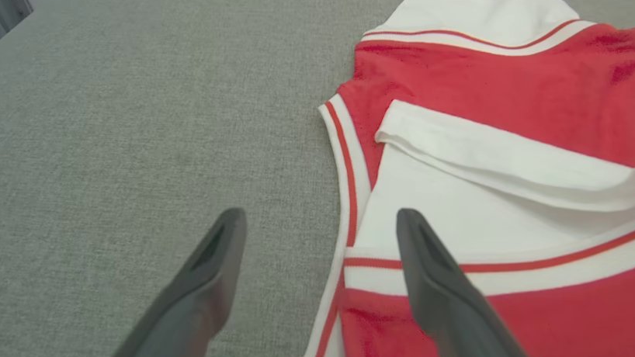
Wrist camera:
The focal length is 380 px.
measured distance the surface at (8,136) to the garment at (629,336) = 31.1 centimetres
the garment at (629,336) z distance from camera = 13.9 centimetres
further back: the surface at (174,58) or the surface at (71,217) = the surface at (174,58)
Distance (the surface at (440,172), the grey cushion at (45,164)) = 20.0 centimetres
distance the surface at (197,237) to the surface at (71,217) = 6.2 centimetres
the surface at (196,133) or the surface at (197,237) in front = the surface at (197,237)
